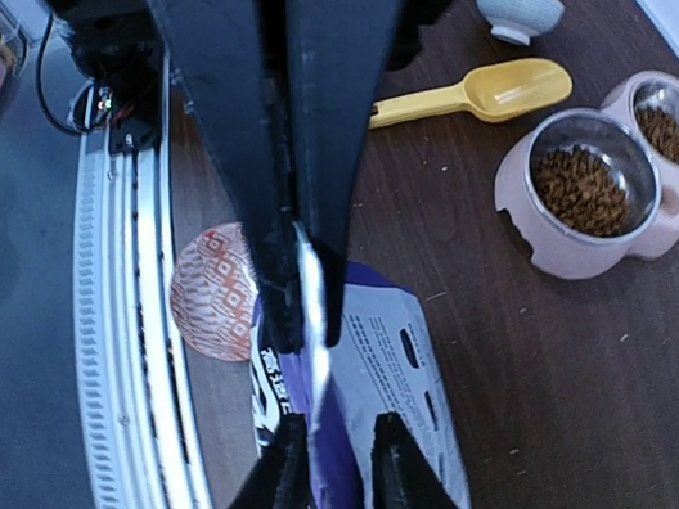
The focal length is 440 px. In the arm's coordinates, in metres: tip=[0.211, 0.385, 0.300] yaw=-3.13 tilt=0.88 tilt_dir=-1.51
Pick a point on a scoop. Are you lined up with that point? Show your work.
Scoop: pixel (500, 91)
Going straight down, the gripper lands at: (364, 408)
Offset right in the picture ≈ 0.156 m
Offset up in the picture ≈ 0.293 m
Picture right, in the arm's axes = (cos(yaw), sin(yaw)) = (cos(-3.13), sin(-3.13)) = (-1.000, -0.012)
Picture up, in the arm's axes = (-sin(yaw), cos(yaw)) = (0.012, -1.000)
Move = offset right × picture right + offset up × picture up = 0.156 × (-1.000, -0.012) + 0.293 × (0.012, -1.000) = (-0.152, -0.295) m
New position = tip + move = (0.211, 0.385) + (-0.152, -0.295) = (0.059, 0.090) m
Distance to move = √((-0.152)² + (-0.295)²) = 0.332 m
Lined up (within 0.02 m)? 0.332 ≥ 0.02, so no
